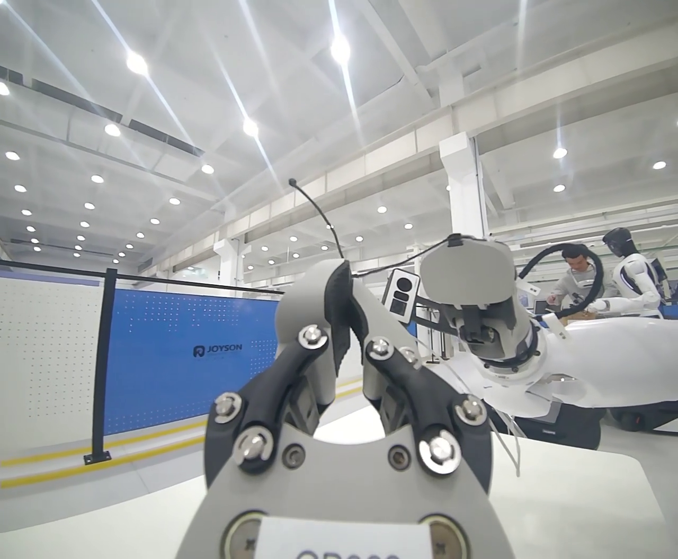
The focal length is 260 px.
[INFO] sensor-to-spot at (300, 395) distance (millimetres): 83
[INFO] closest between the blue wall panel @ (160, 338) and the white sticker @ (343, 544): white sticker
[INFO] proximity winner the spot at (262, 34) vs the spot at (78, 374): spot at (78, 374)
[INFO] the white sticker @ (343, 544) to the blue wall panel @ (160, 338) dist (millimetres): 2121
